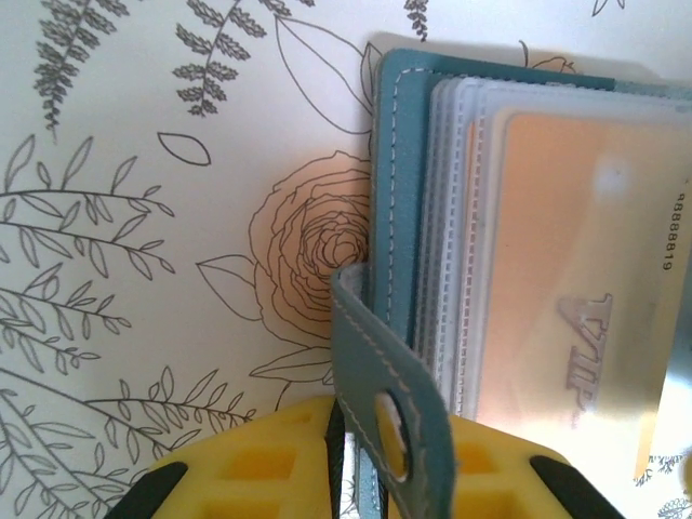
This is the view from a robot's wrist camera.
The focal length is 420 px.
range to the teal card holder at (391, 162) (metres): 0.08
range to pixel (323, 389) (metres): 0.09
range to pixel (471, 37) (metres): 0.09
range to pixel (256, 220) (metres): 0.08
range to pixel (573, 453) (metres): 0.10
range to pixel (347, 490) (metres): 0.10
